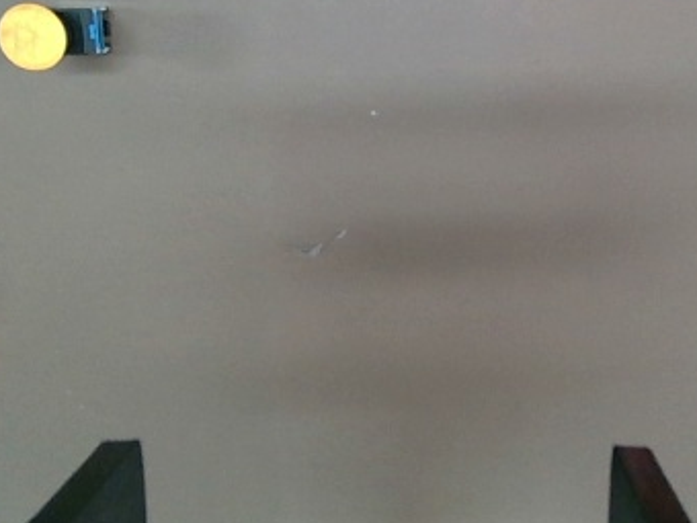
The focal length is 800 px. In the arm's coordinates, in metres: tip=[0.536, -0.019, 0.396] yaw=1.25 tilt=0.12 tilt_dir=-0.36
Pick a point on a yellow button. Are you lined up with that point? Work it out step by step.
Yellow button: at (33, 35)
Spot straight below the gripper: (418, 131)
Gap right in the image ≈ -0.224 m
Gap up in the image ≈ 0.073 m
Image right, in the arm's axes = (cos(yaw), sin(yaw)) = (cos(1.25), sin(1.25)) = (0.315, 0.949)
Image up, in the arm's axes = (-sin(yaw), cos(yaw)) = (-0.949, 0.315)
Move = gap right × image right + gap up × image up = -0.224 × (0.315, 0.949) + 0.073 × (-0.949, 0.315) = (-0.140, -0.190) m
New position = tip + move = (0.536, -0.019) + (-0.140, -0.190) = (0.396, -0.209) m
Length of the move = √((-0.140)² + (-0.190)²) = 0.236 m
Lined up (within 0.02 m)? 0.236 ≥ 0.02, so no
